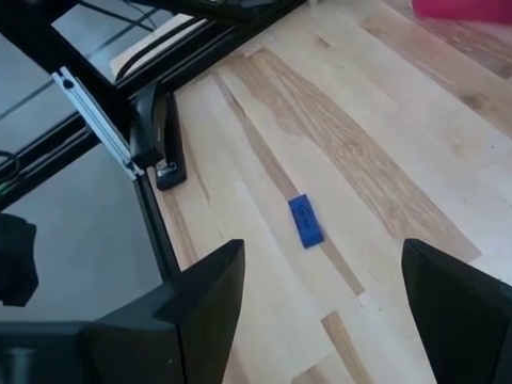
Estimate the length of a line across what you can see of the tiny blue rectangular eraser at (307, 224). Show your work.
Actual span: about 5.1 cm
Endpoints: (298, 196), (315, 246)
Apparent span = sqrt((315 - 298)^2 + (246 - 196)^2) = 53 px
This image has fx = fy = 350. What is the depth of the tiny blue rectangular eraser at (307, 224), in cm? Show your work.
Depth = focal length * actual span / apparent span = 350 * 5.1 / 53 = 33.7 cm
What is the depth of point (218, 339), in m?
0.080
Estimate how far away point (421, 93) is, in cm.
35.0
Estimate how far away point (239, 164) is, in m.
0.384
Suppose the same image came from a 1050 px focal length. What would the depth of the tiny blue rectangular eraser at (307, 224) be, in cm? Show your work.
Depth = focal length * actual span / apparent span = 1050 * 5.1 / 53 = 101.0 cm
